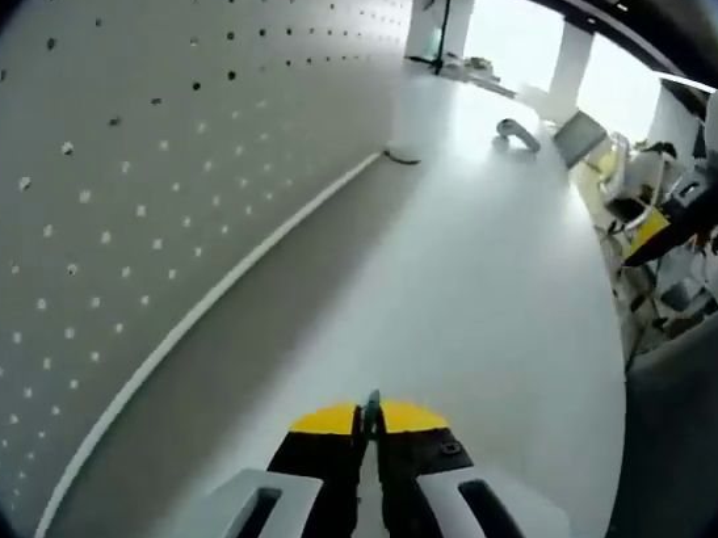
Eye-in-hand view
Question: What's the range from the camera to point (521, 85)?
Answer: Approx. 352.7 centimeters.

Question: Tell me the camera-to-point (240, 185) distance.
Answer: Approx. 18.0 centimeters.

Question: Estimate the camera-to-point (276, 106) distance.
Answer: Approx. 17.1 centimeters.

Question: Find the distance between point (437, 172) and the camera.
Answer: Approx. 37.7 centimeters.

